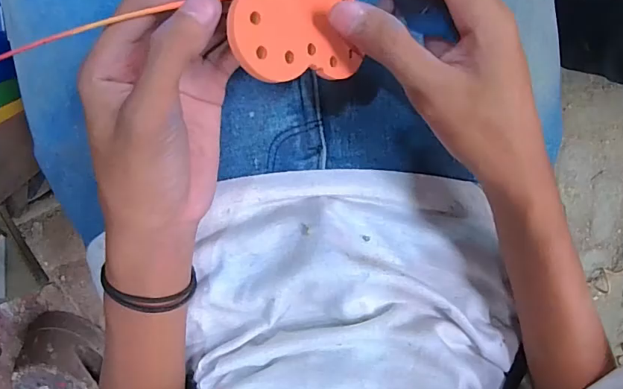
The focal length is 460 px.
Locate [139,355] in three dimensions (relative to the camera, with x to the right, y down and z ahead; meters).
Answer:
(-0.097, 0.086, 0.232)

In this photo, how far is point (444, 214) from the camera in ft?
0.948

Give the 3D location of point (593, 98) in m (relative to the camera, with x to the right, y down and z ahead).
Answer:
(0.609, -0.238, 0.858)

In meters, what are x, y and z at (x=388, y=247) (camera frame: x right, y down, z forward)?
(0.047, 0.032, 0.279)

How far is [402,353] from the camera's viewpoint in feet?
0.876

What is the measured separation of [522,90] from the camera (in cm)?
18.1

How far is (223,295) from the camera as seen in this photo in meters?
0.263

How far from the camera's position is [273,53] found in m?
0.170

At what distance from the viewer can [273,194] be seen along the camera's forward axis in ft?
0.884

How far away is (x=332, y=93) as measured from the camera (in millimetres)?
268

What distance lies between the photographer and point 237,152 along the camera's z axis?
0.268 meters

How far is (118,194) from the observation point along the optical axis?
0.180m
